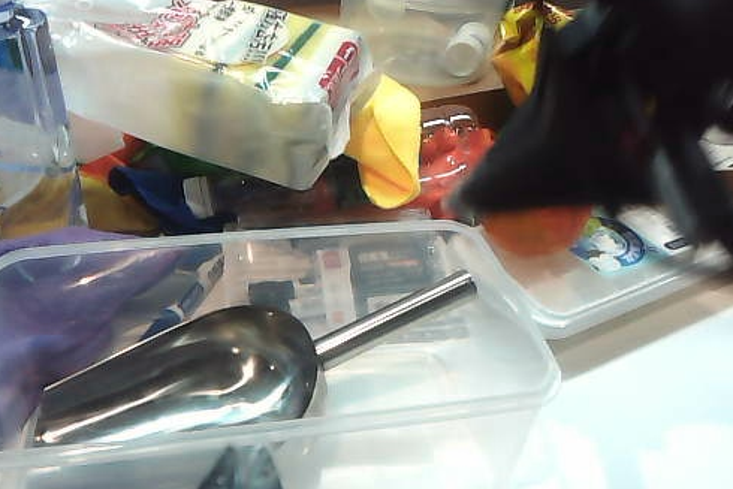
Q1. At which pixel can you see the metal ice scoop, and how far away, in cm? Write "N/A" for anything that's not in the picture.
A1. x=199, y=368, 39.6 cm

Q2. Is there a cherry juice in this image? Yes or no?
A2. no

